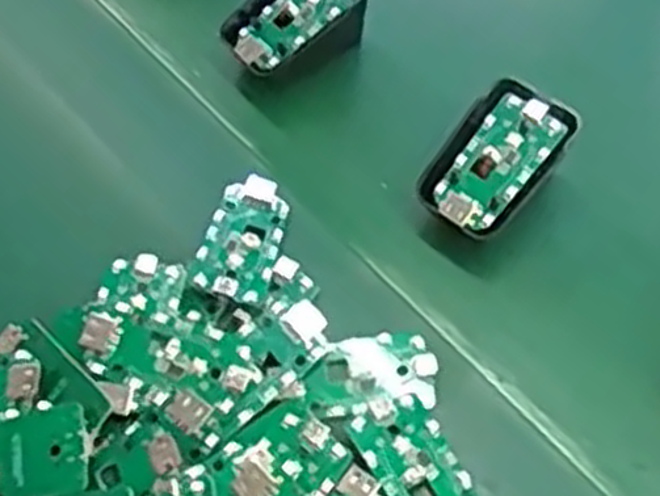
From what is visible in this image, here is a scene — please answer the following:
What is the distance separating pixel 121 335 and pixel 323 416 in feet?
0.27

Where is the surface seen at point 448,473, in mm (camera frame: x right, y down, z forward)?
(43, 82, 375)

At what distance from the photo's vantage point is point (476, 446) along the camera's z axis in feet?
1.26

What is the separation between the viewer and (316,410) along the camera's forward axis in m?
0.39

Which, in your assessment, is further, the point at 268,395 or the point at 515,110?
the point at 515,110

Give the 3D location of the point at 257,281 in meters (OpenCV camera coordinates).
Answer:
(-0.029, 0.014, 0.413)

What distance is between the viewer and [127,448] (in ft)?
1.22

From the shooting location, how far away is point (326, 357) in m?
0.40

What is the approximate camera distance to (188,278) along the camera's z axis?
406 millimetres

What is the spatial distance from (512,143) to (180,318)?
0.519 feet

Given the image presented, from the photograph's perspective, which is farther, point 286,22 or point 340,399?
point 286,22

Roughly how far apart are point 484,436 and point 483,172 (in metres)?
0.11

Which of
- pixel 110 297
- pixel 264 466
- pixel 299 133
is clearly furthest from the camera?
pixel 299 133

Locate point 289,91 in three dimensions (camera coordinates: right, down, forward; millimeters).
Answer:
(-20, -76, 486)

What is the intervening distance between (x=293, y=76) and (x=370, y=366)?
16.2 centimetres

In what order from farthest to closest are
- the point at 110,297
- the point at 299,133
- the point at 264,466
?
the point at 299,133
the point at 110,297
the point at 264,466

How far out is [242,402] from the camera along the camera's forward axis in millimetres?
385

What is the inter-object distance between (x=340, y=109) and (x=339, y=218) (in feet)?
0.22

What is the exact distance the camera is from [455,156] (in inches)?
17.09

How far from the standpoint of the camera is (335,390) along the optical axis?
39.4 cm

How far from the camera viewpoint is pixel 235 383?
1.259ft

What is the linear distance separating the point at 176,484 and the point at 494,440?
0.393ft

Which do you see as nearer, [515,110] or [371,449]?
[371,449]
